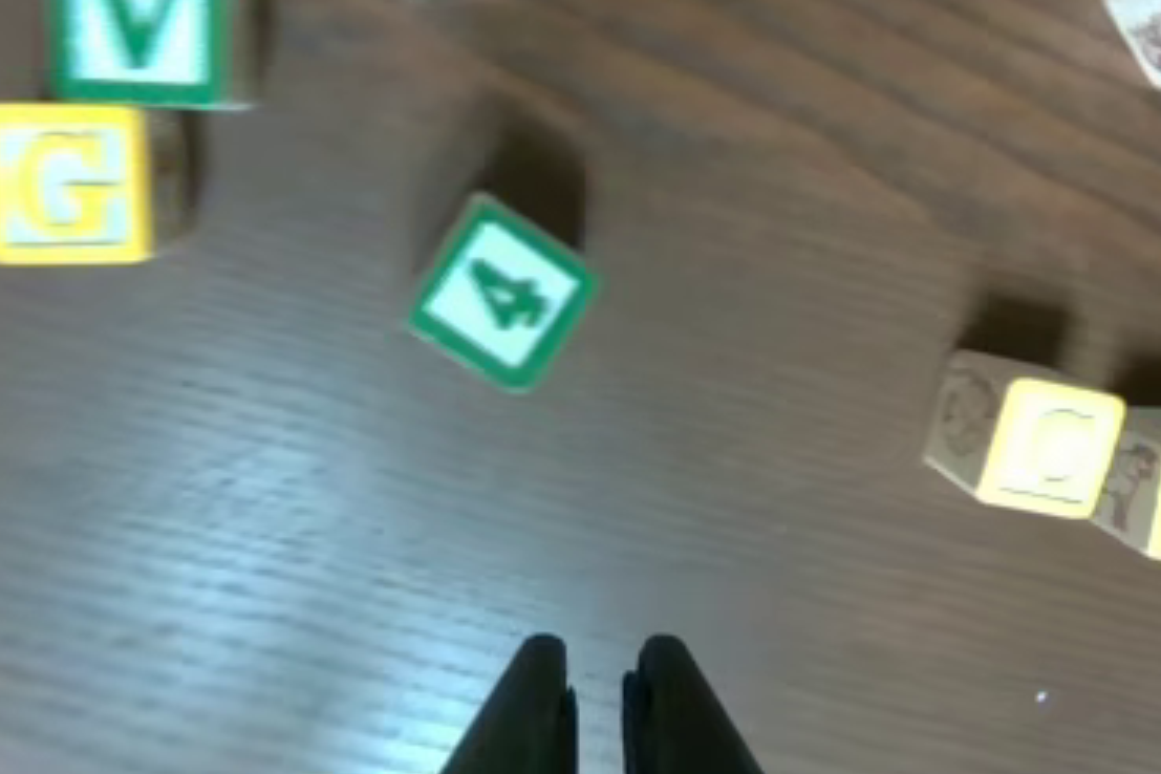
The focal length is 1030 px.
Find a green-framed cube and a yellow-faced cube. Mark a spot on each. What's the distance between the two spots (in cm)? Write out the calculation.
Green-framed cube: at (504, 294), depth ≈ 21.0 cm
Yellow-faced cube: at (1020, 438), depth ≈ 23.2 cm
Difference in the image plane ≈ 12.0 cm
Depth difference = 23.2 - 21.0 = 2.2 cm
Total distance = √(difference in the image plane² + depth difference²) = √(12.0² + 2.2²) = 12.2 cm
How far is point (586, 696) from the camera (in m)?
0.262
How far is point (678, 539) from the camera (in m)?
0.258
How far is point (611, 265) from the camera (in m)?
0.242
